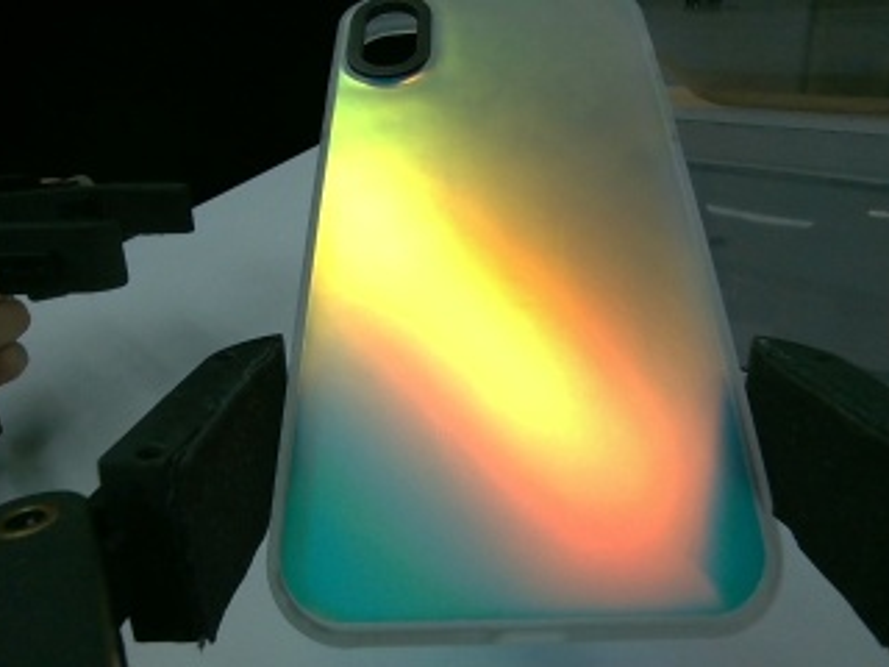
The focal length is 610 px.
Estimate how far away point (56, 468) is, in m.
0.274
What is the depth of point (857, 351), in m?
0.195
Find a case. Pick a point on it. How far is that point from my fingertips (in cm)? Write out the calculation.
Where the fingertips would meet: at (510, 368), depth ~ 11.2 cm
Case: at (515, 346), depth ~ 9.0 cm
Forward = object depth - fingertip depth = 9.0 - 11.2 = -2.2 cm
Right of the fingertips ~ -0.1 cm
Down from the fingertips ~ -0.5 cm
Straight-line distance = sqrt(forward**2 + right**2 + down**2) = sqrt((-2.2)**2 + (-0.1)**2 + (-0.5)**2) = 2.3 cm
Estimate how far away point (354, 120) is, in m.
0.128
